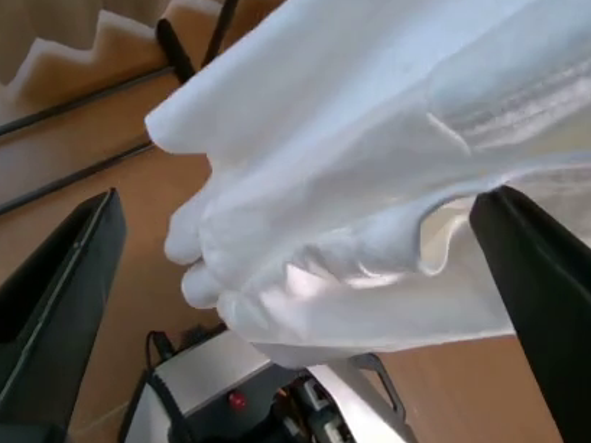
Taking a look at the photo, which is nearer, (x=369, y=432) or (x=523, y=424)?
(x=369, y=432)

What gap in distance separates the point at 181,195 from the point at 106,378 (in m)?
0.461

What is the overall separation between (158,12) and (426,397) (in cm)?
122.1

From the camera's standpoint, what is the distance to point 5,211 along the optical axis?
3.293ft

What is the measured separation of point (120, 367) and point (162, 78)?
2.362 feet

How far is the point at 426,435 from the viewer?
1.286 meters

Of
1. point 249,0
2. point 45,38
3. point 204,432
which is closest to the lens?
point 204,432

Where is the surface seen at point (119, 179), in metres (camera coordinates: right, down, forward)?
(-0.428, -0.102, 1.116)

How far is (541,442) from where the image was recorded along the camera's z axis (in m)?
1.412

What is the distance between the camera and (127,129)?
1143 millimetres

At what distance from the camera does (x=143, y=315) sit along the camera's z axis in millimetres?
1085

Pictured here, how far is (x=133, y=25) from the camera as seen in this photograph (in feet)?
3.878

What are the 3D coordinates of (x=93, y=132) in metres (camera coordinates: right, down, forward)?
(-0.490, -0.217, 1.109)

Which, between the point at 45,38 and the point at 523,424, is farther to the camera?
the point at 523,424

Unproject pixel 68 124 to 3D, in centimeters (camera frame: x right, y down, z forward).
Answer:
(-54.3, -23.2, 109.0)

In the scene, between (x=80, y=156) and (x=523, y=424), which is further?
(x=523, y=424)

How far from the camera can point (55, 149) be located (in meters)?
1.070

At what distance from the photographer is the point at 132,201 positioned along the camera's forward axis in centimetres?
112.0

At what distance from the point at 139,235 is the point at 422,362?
2.733 ft

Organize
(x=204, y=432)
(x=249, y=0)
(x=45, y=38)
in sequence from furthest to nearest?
(x=249, y=0) > (x=45, y=38) > (x=204, y=432)

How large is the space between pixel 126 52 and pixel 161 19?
123 mm

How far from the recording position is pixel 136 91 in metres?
1.165

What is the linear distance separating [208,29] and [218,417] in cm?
97.7
